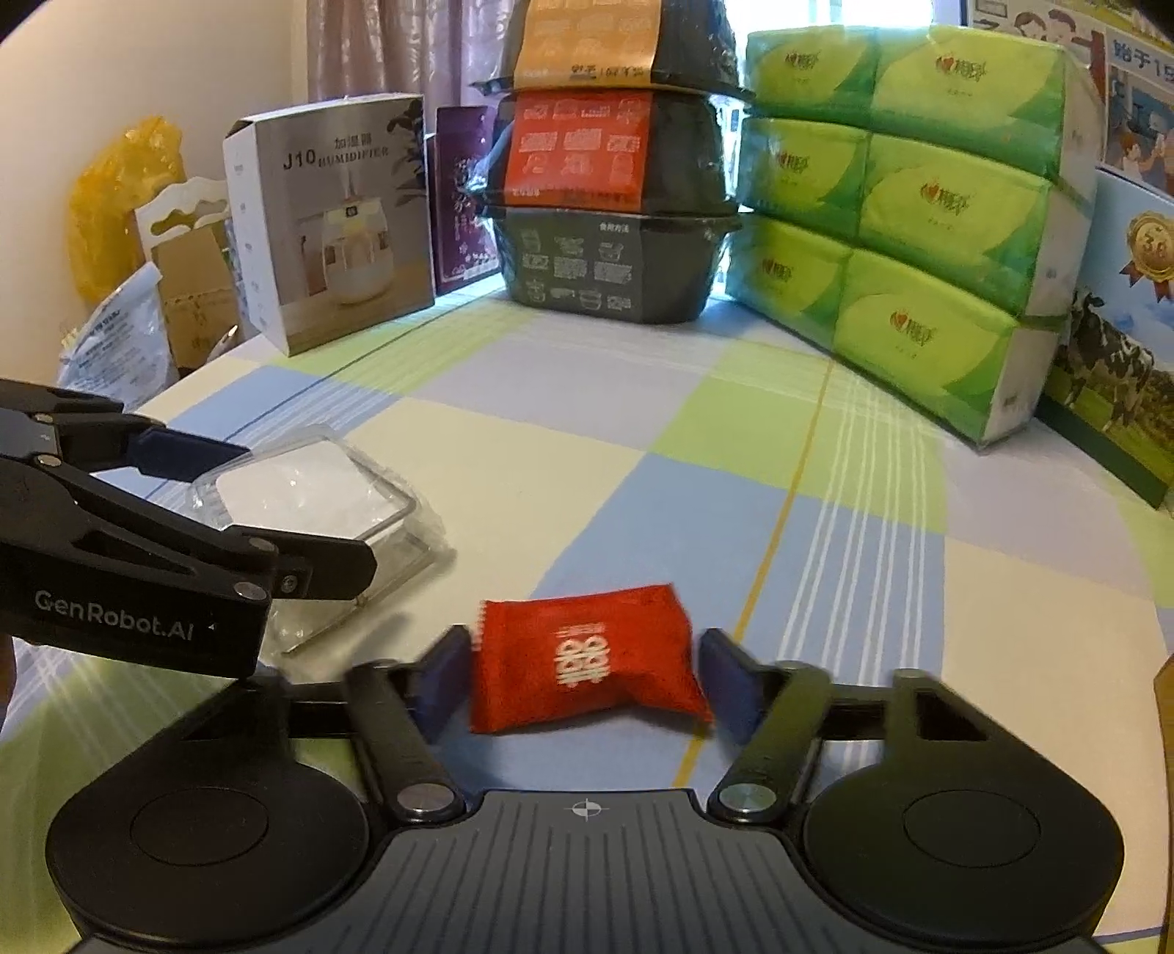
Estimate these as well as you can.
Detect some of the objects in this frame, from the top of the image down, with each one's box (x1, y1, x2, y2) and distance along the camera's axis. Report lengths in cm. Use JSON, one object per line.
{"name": "green tissue pack", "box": [745, 25, 879, 126], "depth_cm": 26.0}
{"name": "black plastic food container", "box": [465, 90, 738, 216], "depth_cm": 31.6}
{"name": "purple box", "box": [426, 106, 500, 295], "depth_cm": 44.1}
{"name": "green tissue pack", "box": [736, 117, 870, 241], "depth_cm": 31.3}
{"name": "green tissue pack", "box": [858, 135, 1090, 318], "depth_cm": 19.7}
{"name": "black plastic food container", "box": [484, 207, 740, 324], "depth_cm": 35.5}
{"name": "green tissue pack", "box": [726, 214, 852, 350], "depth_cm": 36.1}
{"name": "brown cardboard box", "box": [153, 221, 239, 372], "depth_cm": 80.8}
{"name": "green tissue pack", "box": [833, 251, 1059, 445], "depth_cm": 25.1}
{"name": "red packet", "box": [471, 586, 710, 733], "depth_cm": 14.6}

